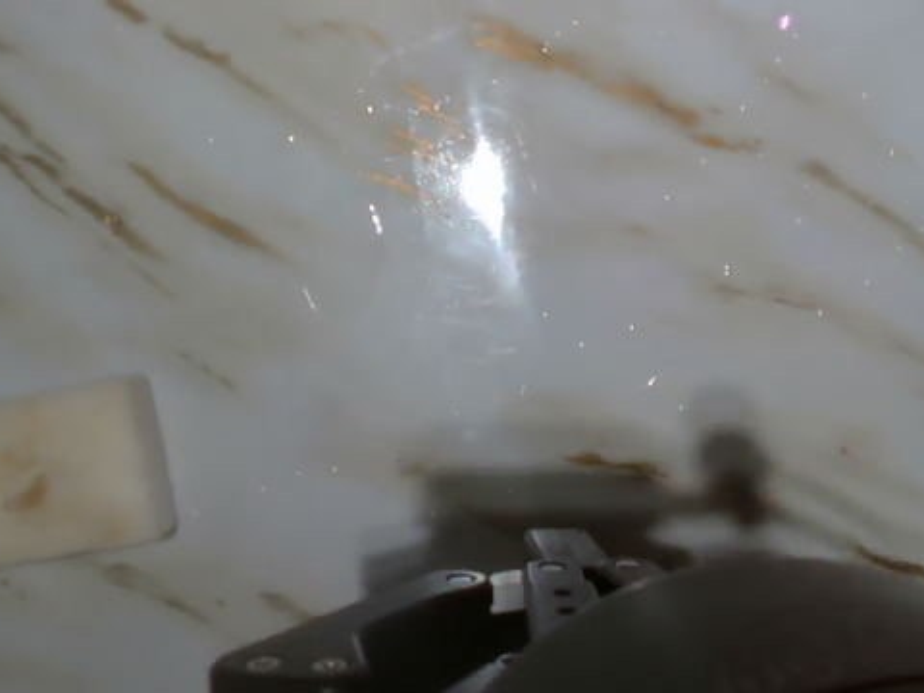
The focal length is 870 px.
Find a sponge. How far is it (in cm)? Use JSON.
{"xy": [39, 474], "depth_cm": 35.9}
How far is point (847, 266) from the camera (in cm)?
37.0
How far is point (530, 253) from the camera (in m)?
0.375
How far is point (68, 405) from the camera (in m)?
0.358
